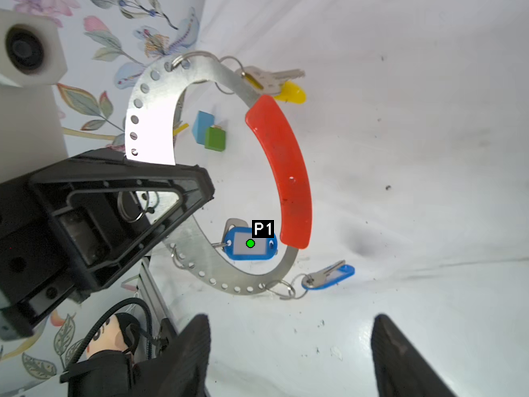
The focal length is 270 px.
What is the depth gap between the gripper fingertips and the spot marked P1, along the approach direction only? About 0.059 meters
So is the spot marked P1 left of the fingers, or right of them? Left
